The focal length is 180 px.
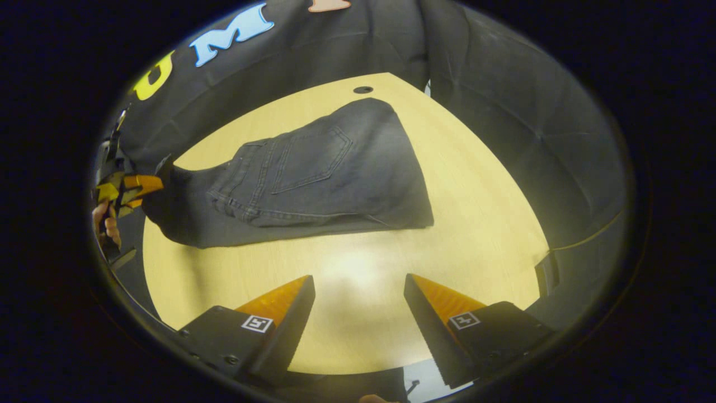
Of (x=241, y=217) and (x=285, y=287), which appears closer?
(x=285, y=287)

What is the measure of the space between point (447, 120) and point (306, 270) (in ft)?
1.270

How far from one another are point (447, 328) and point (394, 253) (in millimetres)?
147

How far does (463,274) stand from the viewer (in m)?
0.181

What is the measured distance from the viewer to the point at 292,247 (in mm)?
234

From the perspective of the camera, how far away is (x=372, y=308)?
18.3cm

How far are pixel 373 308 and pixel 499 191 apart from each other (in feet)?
0.847

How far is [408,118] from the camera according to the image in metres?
0.307

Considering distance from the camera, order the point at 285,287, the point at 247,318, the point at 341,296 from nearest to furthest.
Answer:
the point at 247,318 → the point at 285,287 → the point at 341,296

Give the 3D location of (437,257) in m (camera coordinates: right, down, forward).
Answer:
(0.095, 0.071, 0.196)

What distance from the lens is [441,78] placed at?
466 millimetres

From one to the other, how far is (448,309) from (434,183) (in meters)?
0.199

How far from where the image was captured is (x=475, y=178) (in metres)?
0.229

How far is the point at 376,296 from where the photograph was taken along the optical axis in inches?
7.42

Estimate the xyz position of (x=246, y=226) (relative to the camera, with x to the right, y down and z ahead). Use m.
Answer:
(-0.182, 0.038, 0.249)

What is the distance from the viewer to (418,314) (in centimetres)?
10.2

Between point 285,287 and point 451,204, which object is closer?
point 285,287
